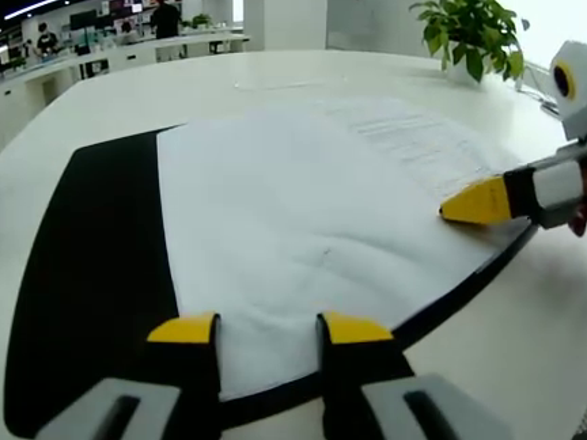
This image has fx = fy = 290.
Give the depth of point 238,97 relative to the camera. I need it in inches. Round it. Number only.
16
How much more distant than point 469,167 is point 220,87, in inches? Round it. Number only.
9
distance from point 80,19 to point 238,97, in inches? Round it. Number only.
220
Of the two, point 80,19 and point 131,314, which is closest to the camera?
point 131,314
